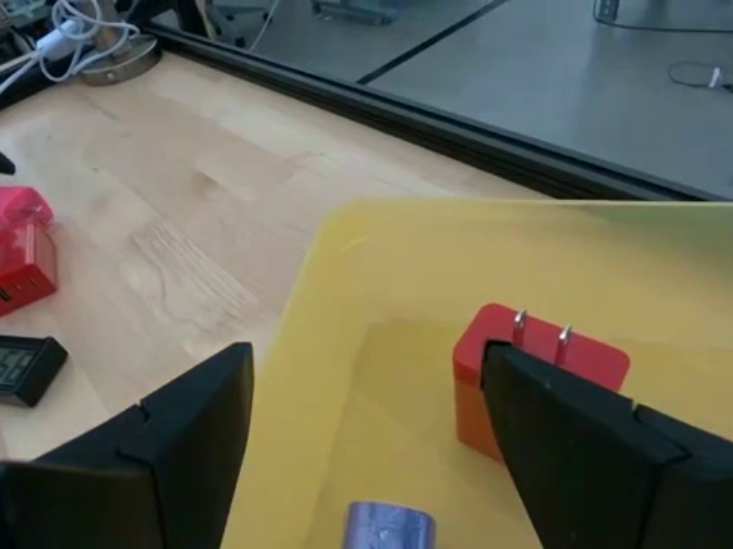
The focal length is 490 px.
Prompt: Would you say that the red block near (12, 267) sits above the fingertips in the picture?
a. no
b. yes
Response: b

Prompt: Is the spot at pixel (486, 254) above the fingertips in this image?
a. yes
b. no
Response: a

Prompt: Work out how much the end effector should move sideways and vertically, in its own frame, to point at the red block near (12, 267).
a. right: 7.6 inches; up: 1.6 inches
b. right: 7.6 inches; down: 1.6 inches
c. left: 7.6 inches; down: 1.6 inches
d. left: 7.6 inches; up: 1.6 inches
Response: c

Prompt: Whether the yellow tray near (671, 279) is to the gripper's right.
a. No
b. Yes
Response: b

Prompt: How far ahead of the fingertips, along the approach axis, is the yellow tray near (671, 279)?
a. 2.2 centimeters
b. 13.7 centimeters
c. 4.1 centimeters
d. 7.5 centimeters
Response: d

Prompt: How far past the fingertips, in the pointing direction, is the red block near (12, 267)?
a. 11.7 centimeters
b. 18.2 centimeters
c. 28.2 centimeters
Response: b

